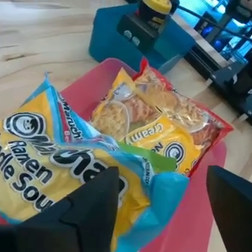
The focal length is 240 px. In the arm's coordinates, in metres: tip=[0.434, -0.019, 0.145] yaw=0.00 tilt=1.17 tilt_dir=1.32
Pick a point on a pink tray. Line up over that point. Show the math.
Pink tray: at (193, 203)
Going straight down, the gripper lands at: (156, 186)
Error right in the image ≈ 0.112 m
Error up in the image ≈ 0.064 m, ignoring height (the point only appears below the landing spot because of the viewpoint)
Image right, in the arm's axes = (cos(yaw), sin(yaw)) = (cos(0.00), sin(0.00)) = (1.000, 0.000)
Image up, in the arm's axes = (-sin(yaw), cos(yaw)) = (0.000, 1.000)
Move = error right × image right + error up × image up = 0.112 × (1.000, 0.000) + 0.064 × (0.000, 1.000) = (0.112, 0.064) m
Target = tip + move = (0.434, -0.019) + (0.112, 0.064) = (0.546, 0.045) m
Length of the move = √(0.112² + 0.064²) = 0.129 m
Lined up before moving (within 0.02 m)? 0.129 ≥ 0.02, so no
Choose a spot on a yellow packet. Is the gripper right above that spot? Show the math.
Yellow packet: at (158, 136)
Going straight down, the gripper lands at: (156, 186)
Error right in the image ≈ 0.043 m
Error up in the image ≈ 0.101 m
Image right, in the arm's axes = (cos(yaw), sin(yaw)) = (cos(0.00), sin(0.00)) = (1.000, 0.000)
Image up, in the arm's axes = (-sin(yaw), cos(yaw)) = (0.000, 1.000)
Move = error right × image right + error up × image up = 0.043 × (1.000, 0.000) + 0.101 × (0.000, 1.000) = (0.043, 0.101) m
Target = tip + move = (0.434, -0.019) + (0.043, 0.101) = (0.477, 0.082) m
Length of the move = √(0.043² + 0.101²) = 0.110 m
Lined up (within 0.02 m)? 0.110 ≥ 0.02, so no
